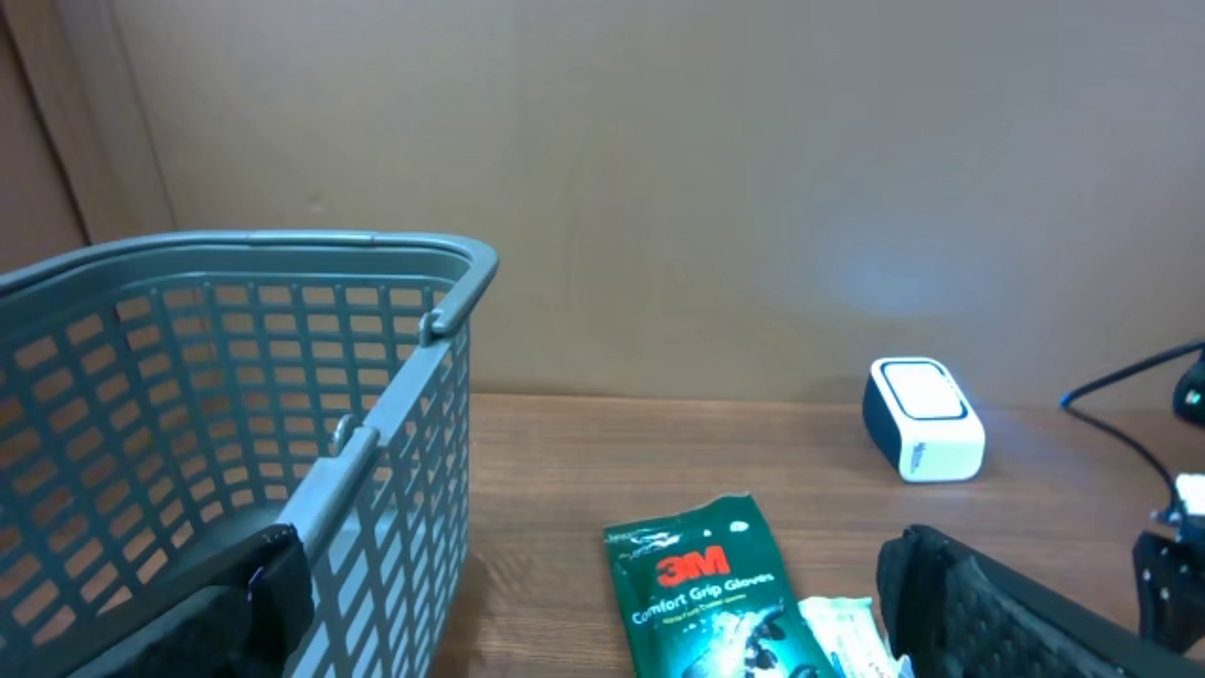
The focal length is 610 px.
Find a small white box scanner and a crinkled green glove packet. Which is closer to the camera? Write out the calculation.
Small white box scanner: pixel (917, 415), depth ≈ 62.9 cm
Crinkled green glove packet: pixel (708, 611), depth ≈ 44.6 cm
Compare the depths: 44.6 < 62.9
Closer: crinkled green glove packet
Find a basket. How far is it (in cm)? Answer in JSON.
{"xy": [211, 349], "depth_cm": 50.7}
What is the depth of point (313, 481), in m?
0.209
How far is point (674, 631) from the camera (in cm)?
44.1
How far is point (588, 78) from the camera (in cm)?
63.3
